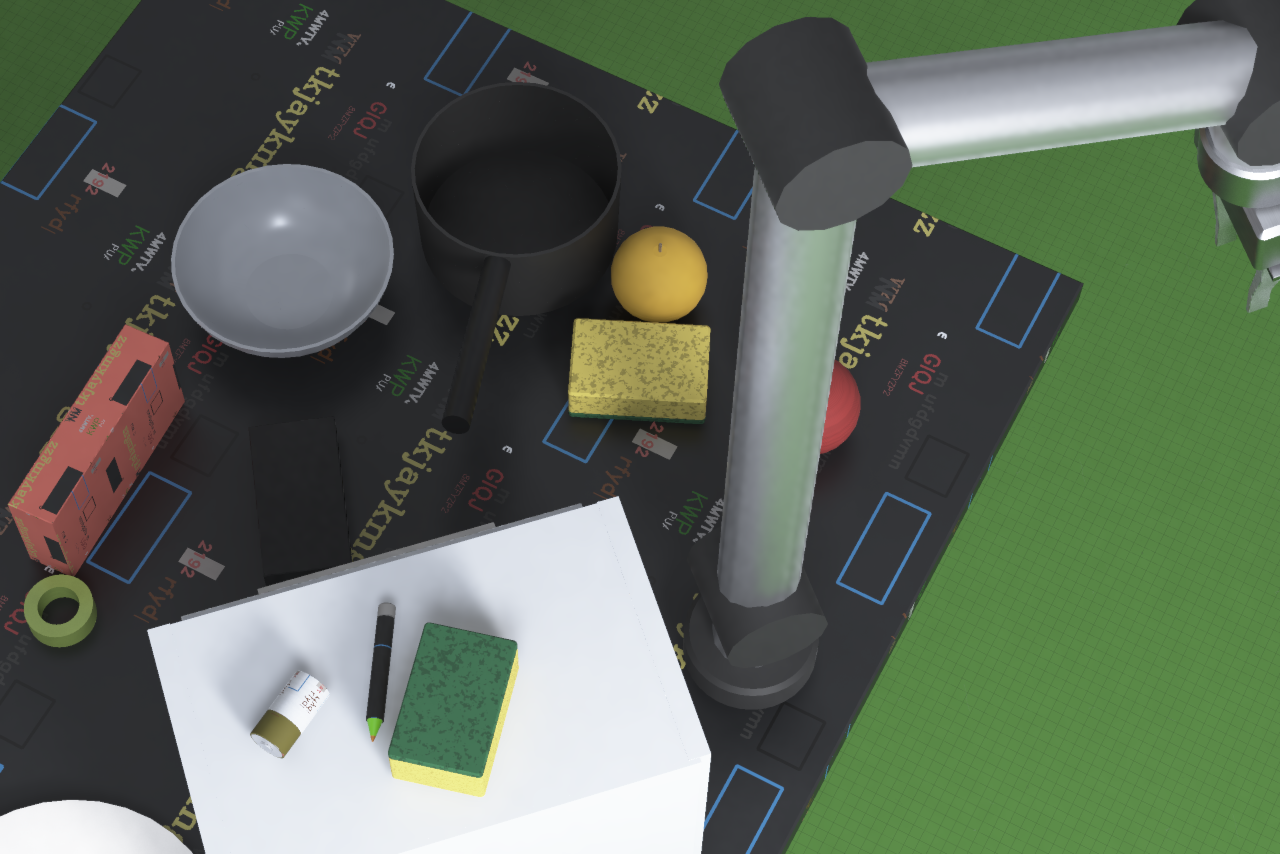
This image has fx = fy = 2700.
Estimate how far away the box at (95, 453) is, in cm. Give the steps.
Actual size ≈ 19.7 cm
Edges: (30, 557), (166, 342)
Apparent size = √((166 - 30)² + (557 - 342)²) = 254 px
Depth = focal length × actual size / apparent size = 2700 × 19.7 / 254 = 209.4 cm
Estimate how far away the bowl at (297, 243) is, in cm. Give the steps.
Actual size ≈ 17.2 cm
Edges: (209, 333), (356, 185)
Apparent size = √((356 - 209)² + (333 - 185)²) = 209 px
Depth = focal length × actual size / apparent size = 2700 × 17.2 / 209 = 222.2 cm
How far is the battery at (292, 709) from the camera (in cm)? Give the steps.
Actual size ≈ 5.4 cm
Edges: (264, 749), (315, 679)
Apparent size = √((315 - 264)² + (749 - 679)²) = 87 px
Depth = focal length × actual size / apparent size = 2700 × 5.4 / 87 = 167.6 cm
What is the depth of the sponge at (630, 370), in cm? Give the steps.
Actual size ≈ 10.9 cm
Edges: (570, 367), (707, 375)
Apparent size = √((707 - 570)² + (375 - 367)²) = 137 px
Depth = focal length × actual size / apparent size = 2700 × 10.9 / 137 = 214.8 cm
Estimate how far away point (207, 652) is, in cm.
173.2
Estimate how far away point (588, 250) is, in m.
2.180
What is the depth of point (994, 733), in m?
3.076
